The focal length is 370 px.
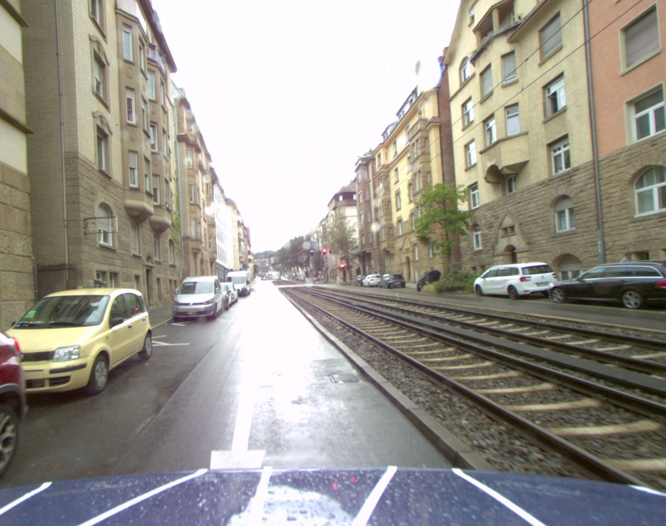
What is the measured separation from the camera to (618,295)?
45.3 feet

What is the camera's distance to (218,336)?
35.3ft

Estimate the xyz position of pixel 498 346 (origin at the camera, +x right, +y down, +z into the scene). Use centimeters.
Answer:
(330, 176, 833)

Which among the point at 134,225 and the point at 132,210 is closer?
the point at 132,210

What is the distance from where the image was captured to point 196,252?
3289 centimetres

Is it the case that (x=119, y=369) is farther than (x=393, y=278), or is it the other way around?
(x=393, y=278)

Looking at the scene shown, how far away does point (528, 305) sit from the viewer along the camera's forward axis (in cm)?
1777

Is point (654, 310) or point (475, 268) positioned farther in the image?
point (475, 268)

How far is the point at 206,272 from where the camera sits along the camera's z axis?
126ft

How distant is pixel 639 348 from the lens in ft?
25.9

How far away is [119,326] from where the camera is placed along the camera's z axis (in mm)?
5685

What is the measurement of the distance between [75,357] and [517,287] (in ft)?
60.0

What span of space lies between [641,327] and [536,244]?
48.7 ft

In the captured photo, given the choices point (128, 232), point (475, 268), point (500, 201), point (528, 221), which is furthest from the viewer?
point (475, 268)

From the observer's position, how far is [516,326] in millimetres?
11178

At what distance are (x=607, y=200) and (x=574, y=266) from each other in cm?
407

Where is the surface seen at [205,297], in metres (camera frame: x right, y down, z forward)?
(-5.28, 1.39, 14.22)

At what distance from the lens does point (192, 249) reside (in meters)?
32.1

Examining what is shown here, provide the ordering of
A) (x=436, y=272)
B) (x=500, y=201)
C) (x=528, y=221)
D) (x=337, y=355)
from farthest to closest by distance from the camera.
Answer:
(x=436, y=272)
(x=500, y=201)
(x=528, y=221)
(x=337, y=355)

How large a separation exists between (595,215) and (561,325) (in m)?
12.6

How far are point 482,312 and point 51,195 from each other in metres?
16.2

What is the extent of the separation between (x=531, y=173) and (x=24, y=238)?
26185 millimetres

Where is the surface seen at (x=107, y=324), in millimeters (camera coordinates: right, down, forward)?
(-3580, 967, 5221)
